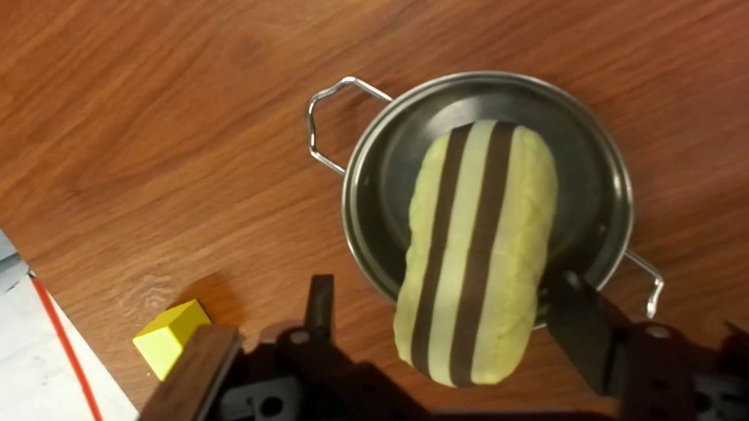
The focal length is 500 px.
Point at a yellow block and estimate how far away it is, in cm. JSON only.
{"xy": [172, 337], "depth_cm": 26.3}
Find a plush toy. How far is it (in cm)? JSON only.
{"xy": [477, 251], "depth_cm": 15.5}
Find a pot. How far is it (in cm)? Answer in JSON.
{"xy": [578, 163], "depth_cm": 16.8}
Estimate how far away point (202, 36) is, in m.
0.22
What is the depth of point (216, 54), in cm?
21.9
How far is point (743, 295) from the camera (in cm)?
19.1
